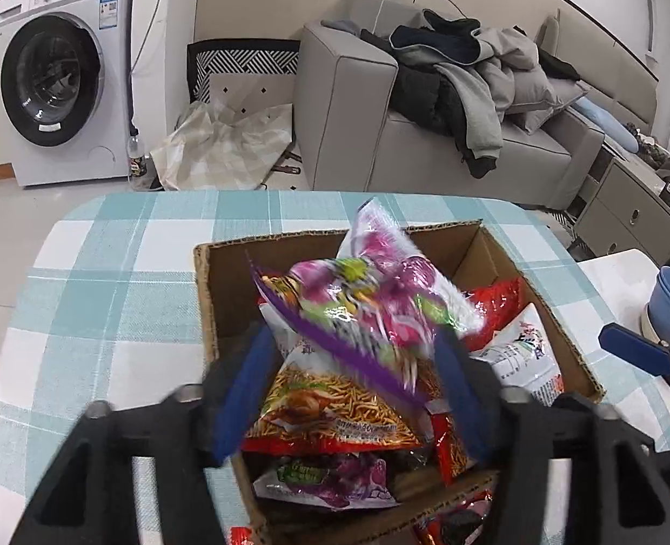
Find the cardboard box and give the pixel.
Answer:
(211, 304)

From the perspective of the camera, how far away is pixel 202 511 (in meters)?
0.05

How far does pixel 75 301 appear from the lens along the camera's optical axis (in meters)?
0.29

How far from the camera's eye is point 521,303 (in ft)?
0.80

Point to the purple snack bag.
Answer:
(373,304)

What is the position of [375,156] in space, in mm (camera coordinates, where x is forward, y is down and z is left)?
(1269, -462, -159)

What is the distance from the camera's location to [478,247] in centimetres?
29.2

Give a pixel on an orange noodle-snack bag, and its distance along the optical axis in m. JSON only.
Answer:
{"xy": [319, 401], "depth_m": 0.170}

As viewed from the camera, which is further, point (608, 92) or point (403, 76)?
point (608, 92)

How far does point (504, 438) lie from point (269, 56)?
6.913 ft

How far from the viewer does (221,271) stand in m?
0.22

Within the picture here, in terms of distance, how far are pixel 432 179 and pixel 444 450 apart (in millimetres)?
1410

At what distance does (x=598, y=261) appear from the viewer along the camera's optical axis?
720 mm

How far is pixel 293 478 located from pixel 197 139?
159.4 centimetres

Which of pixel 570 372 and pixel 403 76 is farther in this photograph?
pixel 403 76

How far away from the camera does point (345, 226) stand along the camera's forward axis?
45.9 centimetres

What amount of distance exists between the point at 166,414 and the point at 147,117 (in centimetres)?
156.9

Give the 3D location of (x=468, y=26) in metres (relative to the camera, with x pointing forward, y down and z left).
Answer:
(1.205, -1.191, -0.645)

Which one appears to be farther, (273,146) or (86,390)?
(273,146)

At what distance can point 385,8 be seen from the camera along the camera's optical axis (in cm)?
141.6
